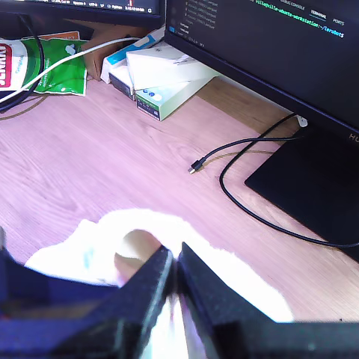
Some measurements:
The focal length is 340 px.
* **the white cloth seen at <239, 273> depth (from camera):** 368 millimeters
* **point <229, 237> distance from lens:** 394 millimeters
* **more remote of point <146, 112> and point <354, 49>:** point <146, 112>
* **the green packet seen at <30, 63> vs point <294, 93> farther:** the green packet seen at <30, 63>
* **point <198, 322> depth from viewpoint:** 88 millimeters
* **point <178, 61> z-depth:** 494 millimeters
* **estimated depth of point <319, 43>:** 311 millimeters
